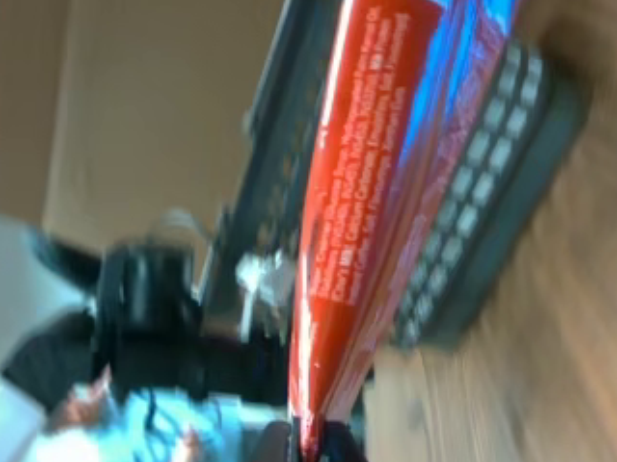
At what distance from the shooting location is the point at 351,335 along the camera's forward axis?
88 millimetres

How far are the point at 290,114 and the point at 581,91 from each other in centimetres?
26.7

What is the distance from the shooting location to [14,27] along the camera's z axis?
3.004 ft

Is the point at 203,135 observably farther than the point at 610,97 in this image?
Yes

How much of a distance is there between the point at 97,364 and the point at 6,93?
653mm

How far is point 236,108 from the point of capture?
37.61 inches

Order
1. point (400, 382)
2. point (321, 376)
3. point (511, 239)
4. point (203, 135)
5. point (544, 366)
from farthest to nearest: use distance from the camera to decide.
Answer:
point (203, 135) > point (400, 382) > point (511, 239) > point (544, 366) > point (321, 376)

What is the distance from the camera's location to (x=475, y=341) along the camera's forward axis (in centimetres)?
62.6

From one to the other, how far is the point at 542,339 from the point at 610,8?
30.8cm

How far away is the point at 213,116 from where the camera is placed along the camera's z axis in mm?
964

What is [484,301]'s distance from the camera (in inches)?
25.00

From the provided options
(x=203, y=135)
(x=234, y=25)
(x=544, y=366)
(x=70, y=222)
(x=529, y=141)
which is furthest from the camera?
(x=70, y=222)

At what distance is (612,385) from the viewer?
388 millimetres

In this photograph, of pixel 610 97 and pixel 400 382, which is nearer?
pixel 610 97

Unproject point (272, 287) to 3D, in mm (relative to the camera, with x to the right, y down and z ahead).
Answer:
(-30, 48, 536)

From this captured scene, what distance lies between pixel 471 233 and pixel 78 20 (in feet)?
2.15

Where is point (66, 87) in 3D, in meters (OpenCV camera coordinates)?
(-0.374, -0.223, 0.961)

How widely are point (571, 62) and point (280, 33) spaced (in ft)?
0.97

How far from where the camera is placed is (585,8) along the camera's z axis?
613 millimetres

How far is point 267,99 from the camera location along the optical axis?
52.7 cm

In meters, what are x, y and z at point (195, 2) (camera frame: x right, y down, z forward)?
(-0.160, -0.324, 0.879)

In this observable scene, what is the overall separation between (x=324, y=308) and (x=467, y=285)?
57.4 centimetres

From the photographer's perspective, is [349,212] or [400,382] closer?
[349,212]
